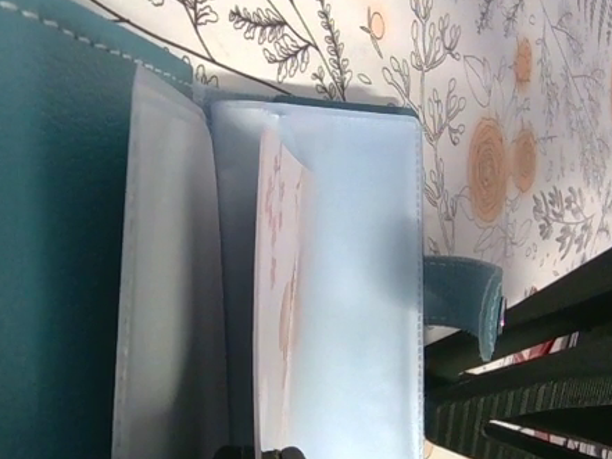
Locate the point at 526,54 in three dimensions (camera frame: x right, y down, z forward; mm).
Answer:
(90, -72, 260)

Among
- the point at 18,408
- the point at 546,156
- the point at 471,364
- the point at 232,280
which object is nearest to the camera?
the point at 18,408

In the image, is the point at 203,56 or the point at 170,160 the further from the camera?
the point at 203,56

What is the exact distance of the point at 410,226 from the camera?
0.517ft

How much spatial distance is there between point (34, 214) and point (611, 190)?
1.286 feet

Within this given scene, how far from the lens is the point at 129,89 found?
0.308ft

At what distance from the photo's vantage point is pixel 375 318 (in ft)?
0.476

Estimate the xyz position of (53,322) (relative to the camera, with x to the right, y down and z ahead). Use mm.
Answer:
(-34, 12, 77)

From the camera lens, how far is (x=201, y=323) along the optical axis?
0.100m

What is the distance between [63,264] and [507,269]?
8.21 inches

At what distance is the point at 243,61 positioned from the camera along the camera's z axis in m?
0.124

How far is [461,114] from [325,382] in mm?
117

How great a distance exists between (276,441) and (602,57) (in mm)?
333

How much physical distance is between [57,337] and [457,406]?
0.386 feet

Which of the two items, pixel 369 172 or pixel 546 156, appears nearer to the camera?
pixel 369 172

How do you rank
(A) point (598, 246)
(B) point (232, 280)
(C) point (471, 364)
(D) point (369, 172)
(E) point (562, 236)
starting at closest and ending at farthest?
1. (B) point (232, 280)
2. (D) point (369, 172)
3. (C) point (471, 364)
4. (E) point (562, 236)
5. (A) point (598, 246)

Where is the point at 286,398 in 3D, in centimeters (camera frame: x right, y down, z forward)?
(-0.4, 3.4, 11.8)

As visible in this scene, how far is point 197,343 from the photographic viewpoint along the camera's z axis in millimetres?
99

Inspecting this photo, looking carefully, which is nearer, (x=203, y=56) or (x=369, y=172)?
(x=203, y=56)

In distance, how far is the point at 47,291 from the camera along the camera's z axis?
76mm

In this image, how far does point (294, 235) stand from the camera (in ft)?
0.400

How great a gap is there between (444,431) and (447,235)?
6.7 centimetres

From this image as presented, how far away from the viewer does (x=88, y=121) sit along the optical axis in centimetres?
8.5
